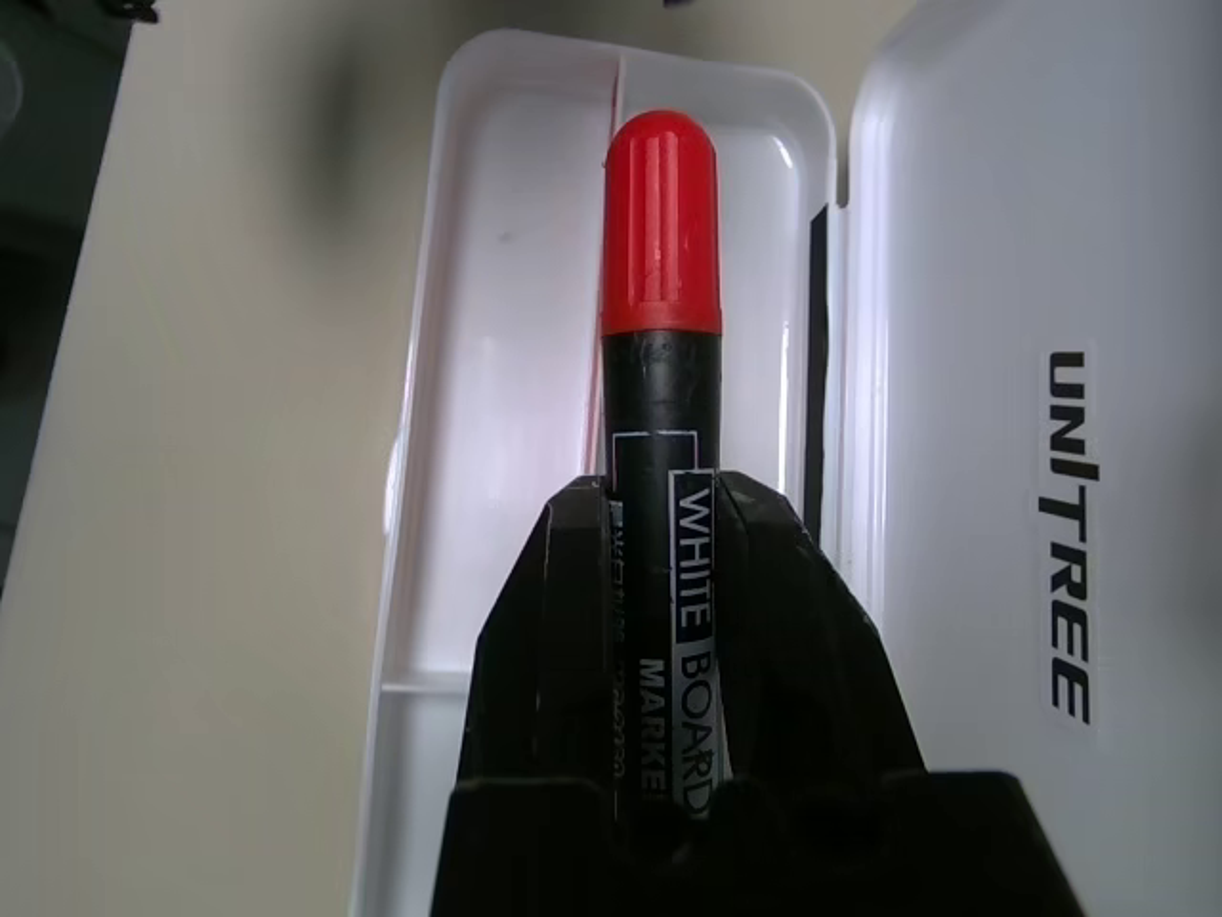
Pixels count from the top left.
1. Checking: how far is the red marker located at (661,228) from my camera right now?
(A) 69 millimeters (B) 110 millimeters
B
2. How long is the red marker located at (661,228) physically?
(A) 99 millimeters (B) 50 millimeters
A
